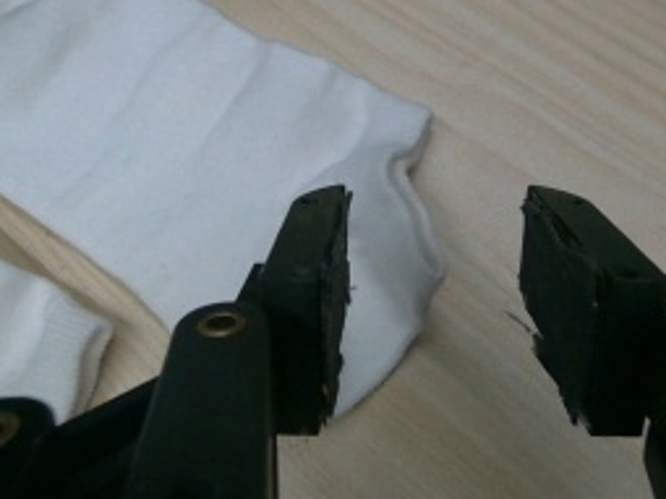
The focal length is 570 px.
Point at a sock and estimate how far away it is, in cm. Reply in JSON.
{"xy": [150, 124], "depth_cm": 16.7}
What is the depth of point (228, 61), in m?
0.174
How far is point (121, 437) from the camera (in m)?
0.064
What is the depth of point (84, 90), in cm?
17.2
